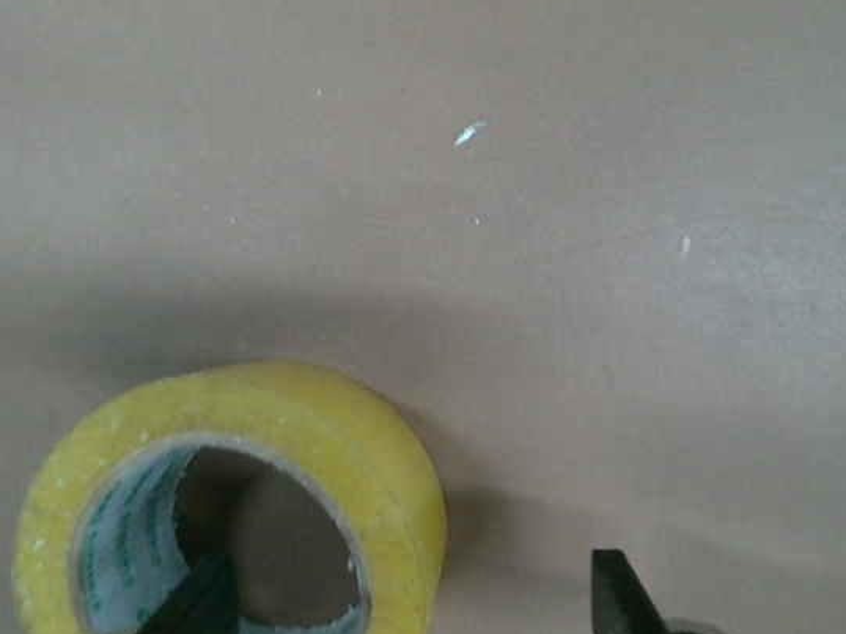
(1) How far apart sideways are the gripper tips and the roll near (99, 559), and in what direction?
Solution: 0.083 m left
